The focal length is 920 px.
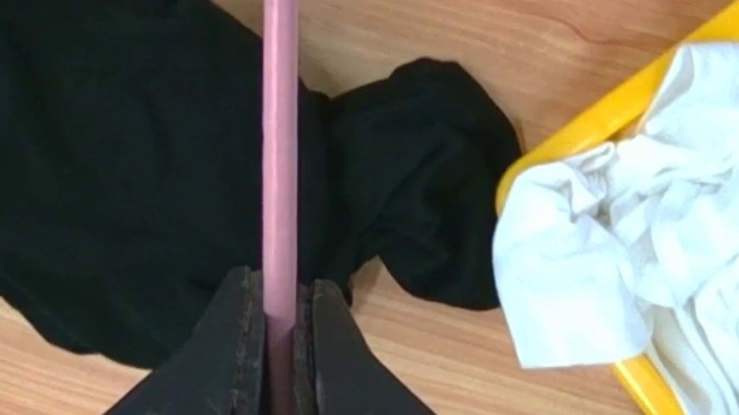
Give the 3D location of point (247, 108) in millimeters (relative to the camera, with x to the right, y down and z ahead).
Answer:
(-47, -38, 345)

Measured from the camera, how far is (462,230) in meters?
0.36

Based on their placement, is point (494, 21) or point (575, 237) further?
point (494, 21)

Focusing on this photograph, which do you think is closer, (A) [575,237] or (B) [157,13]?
(A) [575,237]

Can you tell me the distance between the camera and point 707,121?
0.31 m

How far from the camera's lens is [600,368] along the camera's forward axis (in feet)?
1.28

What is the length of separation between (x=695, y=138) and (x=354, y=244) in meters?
0.14

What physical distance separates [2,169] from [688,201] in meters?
0.25

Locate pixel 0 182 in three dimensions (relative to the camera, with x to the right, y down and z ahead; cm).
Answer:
(-14.5, -1.0, 34.7)

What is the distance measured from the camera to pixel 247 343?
0.11 metres

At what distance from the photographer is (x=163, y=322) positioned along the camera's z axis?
0.36 metres

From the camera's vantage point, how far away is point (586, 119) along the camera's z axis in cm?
32.3

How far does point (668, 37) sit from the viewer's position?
0.38m

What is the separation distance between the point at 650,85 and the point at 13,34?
0.783 feet

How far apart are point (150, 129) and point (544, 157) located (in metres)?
0.15

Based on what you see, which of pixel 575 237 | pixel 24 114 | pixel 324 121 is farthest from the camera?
pixel 324 121

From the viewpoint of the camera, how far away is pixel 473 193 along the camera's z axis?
0.36 m

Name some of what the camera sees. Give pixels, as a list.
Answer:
- hanger (283, 0)
